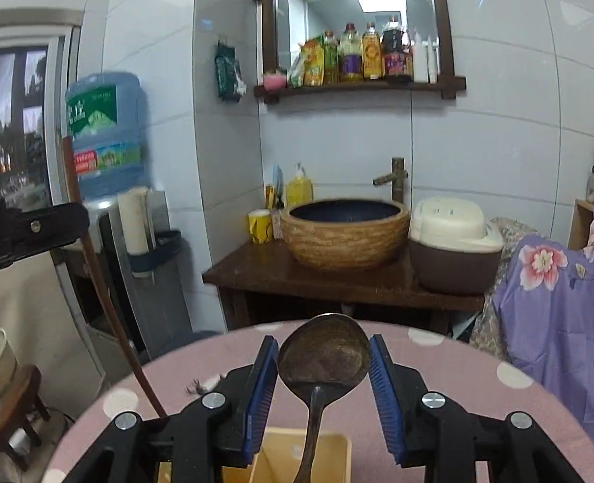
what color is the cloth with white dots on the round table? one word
pink
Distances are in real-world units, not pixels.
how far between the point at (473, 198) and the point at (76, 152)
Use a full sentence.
The segment joining the point at (473, 198) and the point at (76, 152) has a length of 1.340m.
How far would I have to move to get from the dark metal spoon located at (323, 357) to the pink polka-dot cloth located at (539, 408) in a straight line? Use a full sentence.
The estimated distance from the pink polka-dot cloth located at (539, 408) to the dark metal spoon located at (323, 357) is 0.430m.
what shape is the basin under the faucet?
It's a round bowl shape with an open top.
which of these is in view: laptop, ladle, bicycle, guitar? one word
ladle
